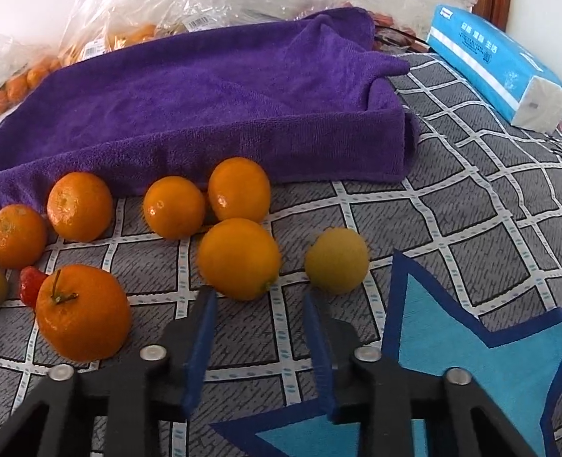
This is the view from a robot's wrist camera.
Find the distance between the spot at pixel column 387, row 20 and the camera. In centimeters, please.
30.6 centimeters
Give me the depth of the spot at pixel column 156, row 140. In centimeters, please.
14.7 centimeters
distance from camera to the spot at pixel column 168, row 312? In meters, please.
0.126 meters
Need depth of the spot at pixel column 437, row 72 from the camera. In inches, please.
9.6 inches
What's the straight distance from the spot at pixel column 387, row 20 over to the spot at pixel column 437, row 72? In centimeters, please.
12.7 centimeters
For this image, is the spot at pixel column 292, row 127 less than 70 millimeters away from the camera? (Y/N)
N
